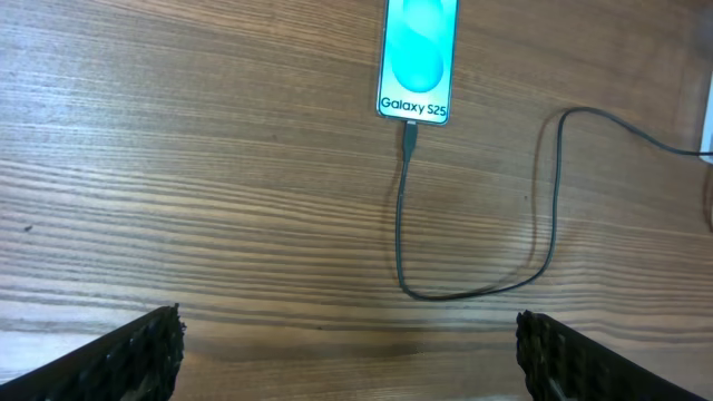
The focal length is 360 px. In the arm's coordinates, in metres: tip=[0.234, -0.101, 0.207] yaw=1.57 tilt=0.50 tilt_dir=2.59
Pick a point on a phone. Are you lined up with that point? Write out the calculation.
Phone: at (419, 21)
Where the gripper would land: (283, 232)
Offset right in the picture ≈ 0.118 m
Offset up in the picture ≈ 0.190 m
Picture right, in the arm's axes = (cos(yaw), sin(yaw)) = (cos(1.57), sin(1.57)) = (0.001, 1.000)
Picture up, in the arm's axes = (-sin(yaw), cos(yaw)) = (-1.000, 0.001)
Move = offset right × picture right + offset up × picture up = 0.118 × (0.001, 1.000) + 0.190 × (-1.000, 0.001) = (-0.190, 0.118) m
Target = tip + move = (0.234, -0.101) + (-0.190, 0.118) = (0.044, 0.017) m
Distance to move = √((-0.190)² + 0.118²) = 0.224 m
Lined up (within 0.02 m)? 0.224 ≥ 0.02, so no
